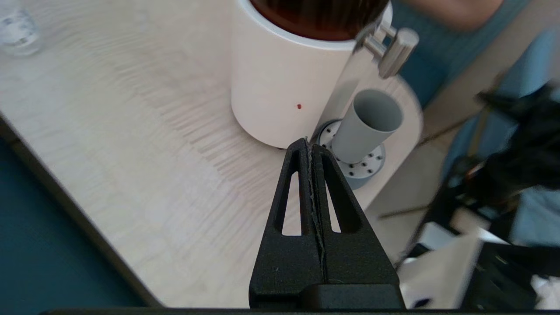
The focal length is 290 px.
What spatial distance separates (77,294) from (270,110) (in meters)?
0.60

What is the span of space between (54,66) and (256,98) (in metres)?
0.42

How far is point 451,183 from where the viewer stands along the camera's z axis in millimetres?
608

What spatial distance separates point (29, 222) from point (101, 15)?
1.675ft

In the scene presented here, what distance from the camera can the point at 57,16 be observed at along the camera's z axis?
60.1cm

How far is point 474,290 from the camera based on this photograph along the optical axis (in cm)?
27.1

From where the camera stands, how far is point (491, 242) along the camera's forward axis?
11.58 inches

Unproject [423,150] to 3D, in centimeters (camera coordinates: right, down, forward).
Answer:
(75.6, -5.3, 149.4)

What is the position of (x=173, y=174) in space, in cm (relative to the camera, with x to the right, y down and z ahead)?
(-17.7, 2.4, 47.2)

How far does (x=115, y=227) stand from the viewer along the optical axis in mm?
416

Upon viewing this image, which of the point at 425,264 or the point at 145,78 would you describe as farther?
the point at 145,78

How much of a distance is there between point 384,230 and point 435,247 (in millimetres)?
758

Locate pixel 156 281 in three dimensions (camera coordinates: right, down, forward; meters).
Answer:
(-0.171, 0.169, 0.391)

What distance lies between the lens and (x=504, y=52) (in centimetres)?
107.8

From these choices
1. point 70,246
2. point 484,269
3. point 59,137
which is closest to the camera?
point 484,269

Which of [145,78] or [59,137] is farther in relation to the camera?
[145,78]

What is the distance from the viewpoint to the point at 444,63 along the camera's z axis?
3.903 ft

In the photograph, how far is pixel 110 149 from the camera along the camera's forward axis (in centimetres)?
47.6

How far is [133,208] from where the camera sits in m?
0.43

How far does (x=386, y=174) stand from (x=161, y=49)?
1.734 feet

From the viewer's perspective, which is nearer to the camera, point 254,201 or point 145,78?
point 254,201

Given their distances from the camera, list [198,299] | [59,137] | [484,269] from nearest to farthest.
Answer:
1. [484,269]
2. [198,299]
3. [59,137]

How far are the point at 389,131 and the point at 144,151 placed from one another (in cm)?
40.1
